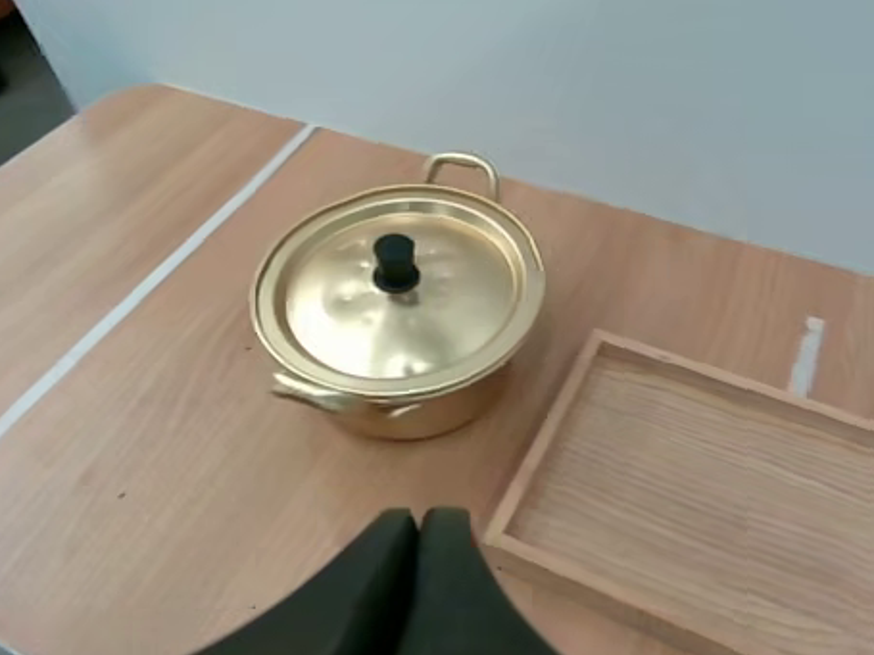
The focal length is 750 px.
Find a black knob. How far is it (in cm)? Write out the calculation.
Location: (396, 262)
Endpoints: (396, 233), (396, 294)
Size in pixels = 294 - 233 = 61 px
Actual size: about 3.4 cm
Depth = focal length * actual size / size in pixels = 750 * 3.4 / 61 = 41.8 cm
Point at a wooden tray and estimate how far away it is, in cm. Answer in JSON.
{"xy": [775, 548], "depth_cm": 38.7}
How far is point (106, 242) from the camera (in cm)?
56.5
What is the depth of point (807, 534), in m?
0.391
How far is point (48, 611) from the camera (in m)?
0.378
